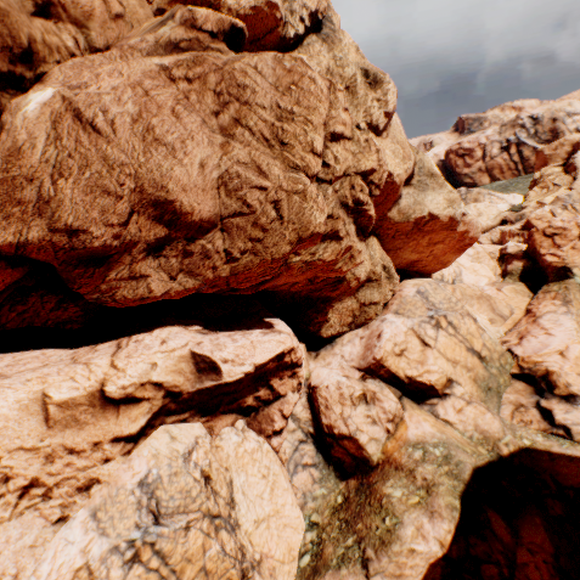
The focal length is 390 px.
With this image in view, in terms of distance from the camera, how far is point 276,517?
1560cm

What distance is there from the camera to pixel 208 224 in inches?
473

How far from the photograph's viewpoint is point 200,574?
1201 centimetres

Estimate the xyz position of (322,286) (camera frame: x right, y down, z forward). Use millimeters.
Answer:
(1643, -231, 19244)

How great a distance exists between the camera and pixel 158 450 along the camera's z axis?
12.4m

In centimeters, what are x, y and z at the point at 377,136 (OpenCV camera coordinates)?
(403, -706, 1735)

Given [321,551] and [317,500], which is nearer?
[321,551]

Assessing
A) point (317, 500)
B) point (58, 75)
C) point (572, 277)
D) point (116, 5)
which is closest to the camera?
point (58, 75)

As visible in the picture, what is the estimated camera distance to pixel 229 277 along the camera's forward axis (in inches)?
527

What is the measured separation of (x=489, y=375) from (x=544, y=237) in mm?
13825

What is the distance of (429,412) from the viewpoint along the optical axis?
17388 mm

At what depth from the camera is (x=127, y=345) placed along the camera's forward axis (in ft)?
41.6

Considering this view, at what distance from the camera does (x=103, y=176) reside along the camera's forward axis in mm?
10473

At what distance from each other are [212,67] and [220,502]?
562 inches

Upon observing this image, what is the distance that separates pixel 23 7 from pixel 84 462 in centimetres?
1305

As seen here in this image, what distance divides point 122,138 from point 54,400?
7.31 metres

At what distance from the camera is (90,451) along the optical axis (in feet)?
37.1

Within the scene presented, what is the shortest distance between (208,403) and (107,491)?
4020mm

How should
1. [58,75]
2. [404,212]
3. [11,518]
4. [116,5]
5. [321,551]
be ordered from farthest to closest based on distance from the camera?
1. [404,212]
2. [321,551]
3. [116,5]
4. [58,75]
5. [11,518]

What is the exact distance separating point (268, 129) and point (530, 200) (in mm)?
34456

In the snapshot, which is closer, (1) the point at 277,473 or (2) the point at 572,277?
(1) the point at 277,473

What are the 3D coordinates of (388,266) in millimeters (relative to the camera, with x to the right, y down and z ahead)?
(5212, -1268, 20370)

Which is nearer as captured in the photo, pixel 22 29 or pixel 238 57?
pixel 22 29
